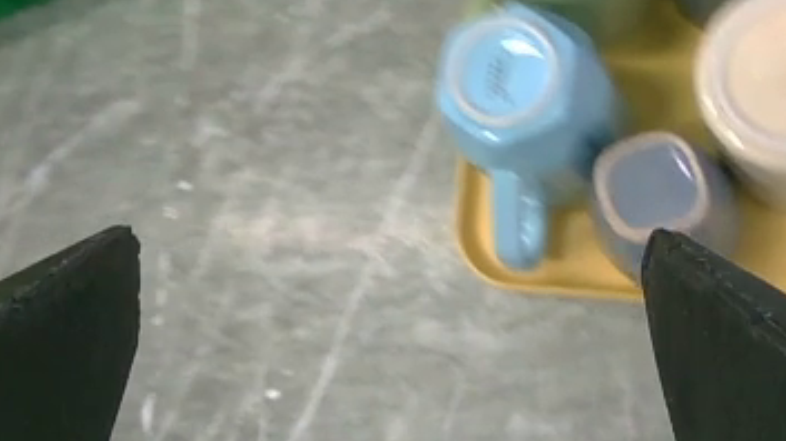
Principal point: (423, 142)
With axes x right, y down, z forward, give the vector in cm that goes from the camera to the mug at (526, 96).
=> (4.3, -1.9, 36.1)
